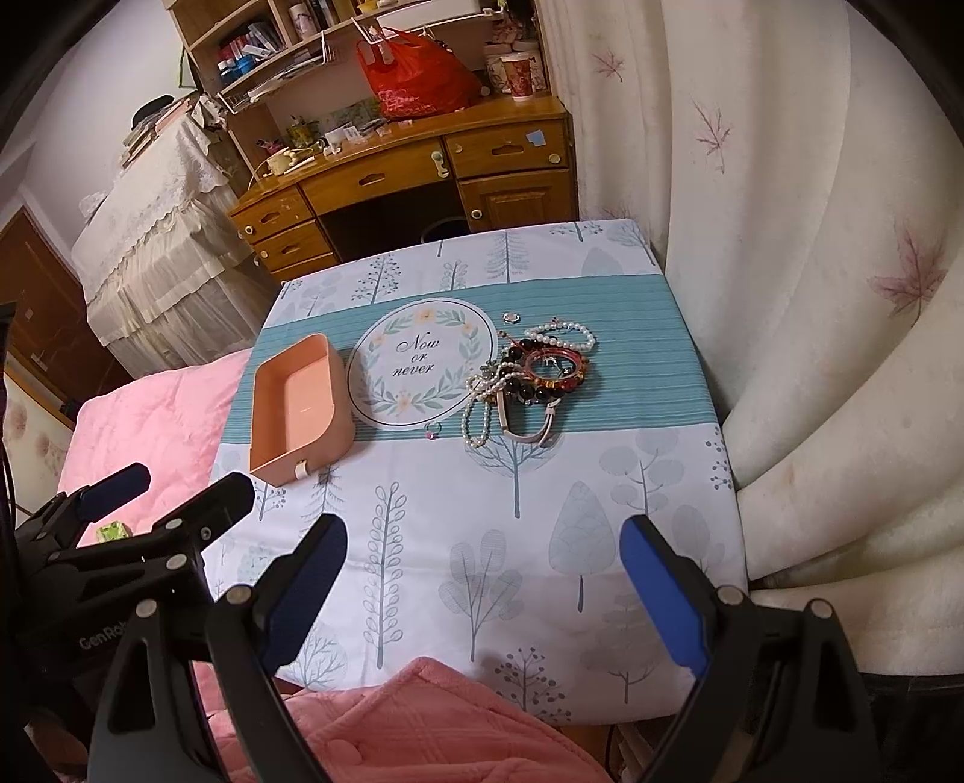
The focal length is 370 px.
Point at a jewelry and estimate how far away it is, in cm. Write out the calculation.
Position in the image: (553, 324)
Endpoints: (533, 327), (596, 340)
Size in pixels = √((596 - 533)² + (340 - 327)²) = 64 px
Real size ≈ 7.6 cm
Distance from the camera = focal length · real size / size in pixels = 370 · 7.6 / 64 = 43.9 cm
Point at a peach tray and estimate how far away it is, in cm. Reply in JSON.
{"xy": [302, 425], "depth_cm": 44.1}
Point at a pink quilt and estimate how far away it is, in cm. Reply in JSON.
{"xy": [165, 420], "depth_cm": 74.1}
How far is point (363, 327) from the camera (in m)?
0.51
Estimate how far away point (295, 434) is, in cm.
43.7
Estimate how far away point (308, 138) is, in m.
1.11
